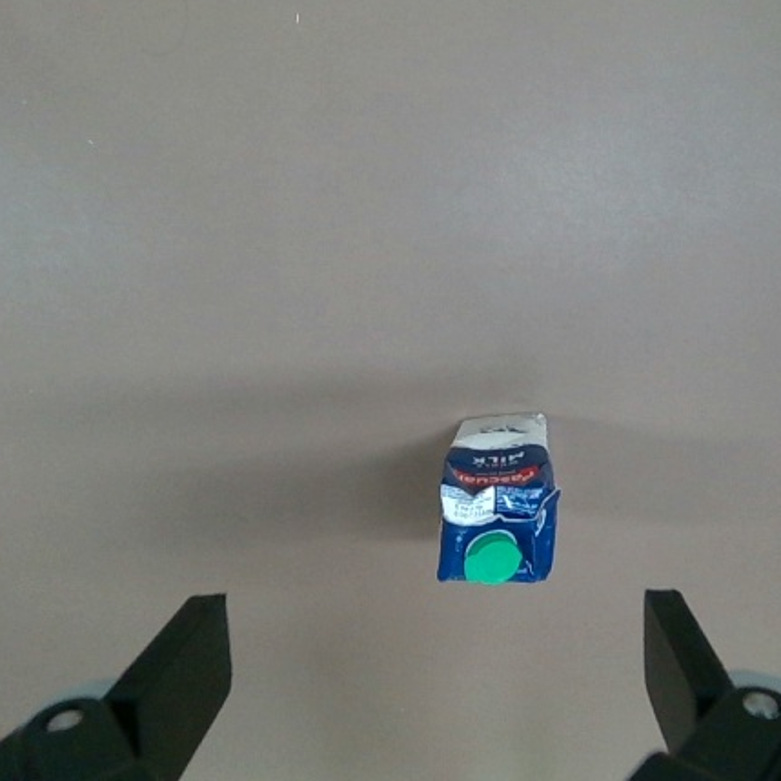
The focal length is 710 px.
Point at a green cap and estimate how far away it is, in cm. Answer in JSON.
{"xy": [492, 561], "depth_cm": 41.7}
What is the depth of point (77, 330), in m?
0.611
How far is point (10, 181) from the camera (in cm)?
59.7
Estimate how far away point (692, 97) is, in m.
0.579
